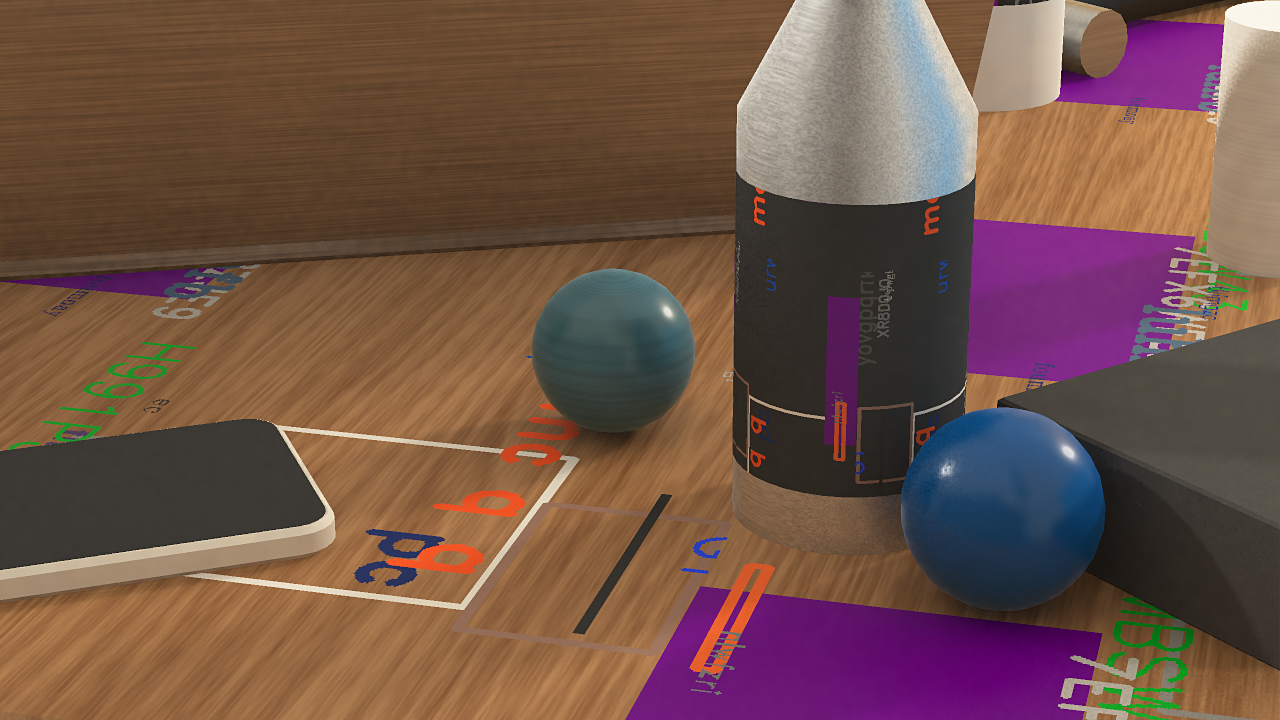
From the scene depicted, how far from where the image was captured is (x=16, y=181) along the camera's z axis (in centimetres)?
78.2

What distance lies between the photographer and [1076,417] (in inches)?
24.34

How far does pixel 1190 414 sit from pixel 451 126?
0.269 metres

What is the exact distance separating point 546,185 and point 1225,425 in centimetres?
27.4

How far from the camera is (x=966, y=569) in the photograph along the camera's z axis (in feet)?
1.901

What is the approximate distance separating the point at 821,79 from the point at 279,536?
0.165 meters

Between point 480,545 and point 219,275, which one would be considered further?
point 219,275

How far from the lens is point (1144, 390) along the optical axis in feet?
2.080

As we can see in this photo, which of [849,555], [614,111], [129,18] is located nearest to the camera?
[849,555]

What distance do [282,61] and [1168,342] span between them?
267 millimetres

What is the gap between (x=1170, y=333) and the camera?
76.5 centimetres

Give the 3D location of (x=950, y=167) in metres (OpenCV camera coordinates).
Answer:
(0.070, -0.044, 0.600)

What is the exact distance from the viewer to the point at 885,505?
2.042 feet

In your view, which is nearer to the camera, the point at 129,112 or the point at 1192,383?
the point at 1192,383

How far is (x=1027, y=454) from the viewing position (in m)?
0.577

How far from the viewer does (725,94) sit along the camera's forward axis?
80.7 centimetres

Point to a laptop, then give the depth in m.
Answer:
(373, 125), 0.790 m

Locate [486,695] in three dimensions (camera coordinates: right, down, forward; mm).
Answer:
(-33, 71, 562)
